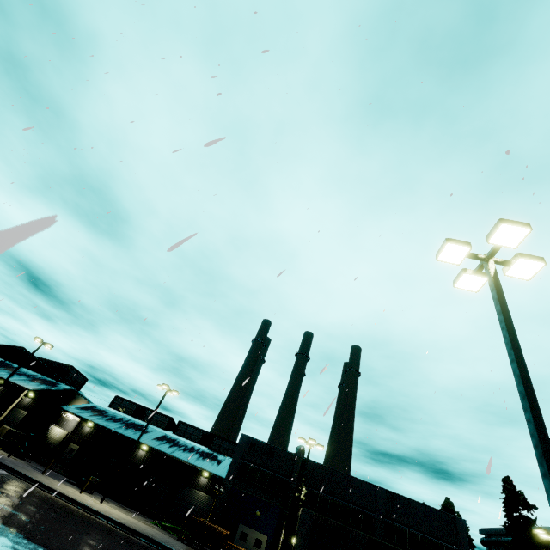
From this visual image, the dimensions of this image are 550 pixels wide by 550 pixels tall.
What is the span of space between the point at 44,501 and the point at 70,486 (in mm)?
12371

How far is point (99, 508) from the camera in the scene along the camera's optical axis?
66.4 feet

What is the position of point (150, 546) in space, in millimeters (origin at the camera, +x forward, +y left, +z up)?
(17234, 7782, -17046)

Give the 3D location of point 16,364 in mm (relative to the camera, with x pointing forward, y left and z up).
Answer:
(39875, 37445, -13022)

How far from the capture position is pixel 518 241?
22.9ft

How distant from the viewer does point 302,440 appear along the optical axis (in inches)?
1017

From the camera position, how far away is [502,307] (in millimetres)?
6422

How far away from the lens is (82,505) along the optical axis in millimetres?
19000

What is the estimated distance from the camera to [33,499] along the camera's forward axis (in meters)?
15.7

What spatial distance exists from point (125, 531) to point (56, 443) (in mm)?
28868

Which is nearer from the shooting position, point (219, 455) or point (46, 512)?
point (46, 512)

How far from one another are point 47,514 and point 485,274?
22295 millimetres

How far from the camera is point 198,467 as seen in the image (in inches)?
1259

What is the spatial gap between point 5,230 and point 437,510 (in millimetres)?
41783

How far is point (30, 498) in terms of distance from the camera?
15.8 m

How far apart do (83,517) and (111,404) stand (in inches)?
1281

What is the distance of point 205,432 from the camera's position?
42.5 meters

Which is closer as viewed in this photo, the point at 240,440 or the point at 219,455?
the point at 240,440

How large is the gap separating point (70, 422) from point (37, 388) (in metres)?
9.59

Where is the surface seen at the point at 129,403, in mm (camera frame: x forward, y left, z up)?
(45281, 23985, -21155)

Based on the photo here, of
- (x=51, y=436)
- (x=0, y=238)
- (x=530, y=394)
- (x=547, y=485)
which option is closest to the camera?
(x=0, y=238)

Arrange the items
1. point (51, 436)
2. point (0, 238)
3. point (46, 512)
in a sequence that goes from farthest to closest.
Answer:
point (51, 436)
point (46, 512)
point (0, 238)

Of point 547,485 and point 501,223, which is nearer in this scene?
point 547,485
